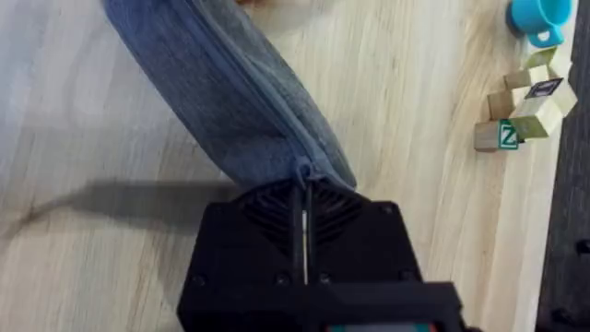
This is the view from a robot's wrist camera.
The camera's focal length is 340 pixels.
[request] Looking at this photo, what's the depth of the small blue cup at (540, 18)?
a) 14.2 inches b) 30.4 inches
[reply] a
[request] Looking at this photo, what's the depth of point (550, 297)?
a) 68.4 inches b) 34.6 inches
[reply] a
[request] Looking at this photo, what's the depth of point (343, 46)?
a) 12.5 inches b) 5.8 inches c) 26.7 inches
[reply] a
[request] Looking at this photo, what's the depth of point (25, 186)?
a) 9.1 inches b) 16.1 inches
[reply] a
[request] Looking at this photo, what's the depth of point (145, 144)?
a) 14.4 inches b) 10.1 inches
[reply] b
